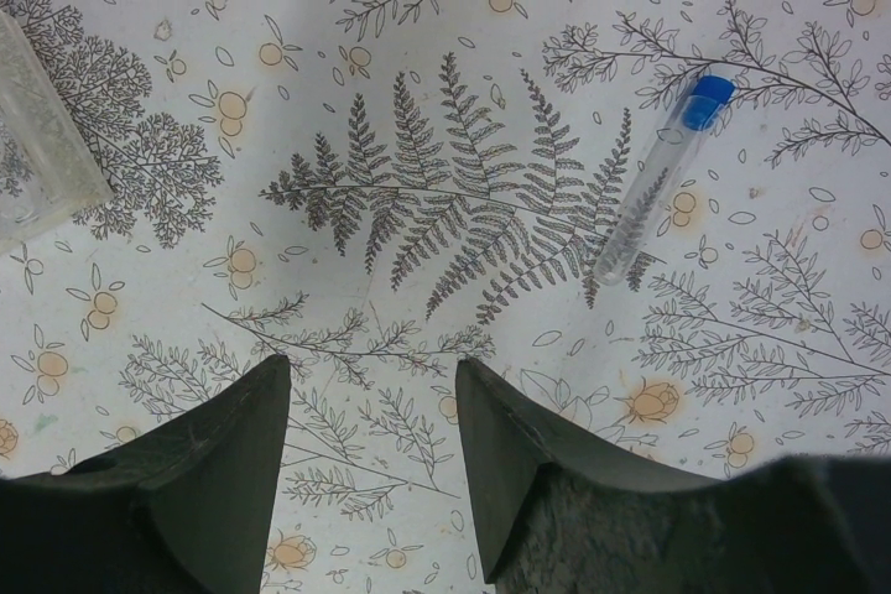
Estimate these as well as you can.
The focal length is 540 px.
If this photo were printed as a transparency, would the blue cap at x=714, y=89 appear on the left or right when viewed face-down?
[a] left [b] right
[a]
If this image were displayed normally, would the blue cap at x=714, y=89 show up on the left or right half?
[a] right [b] left
[a]
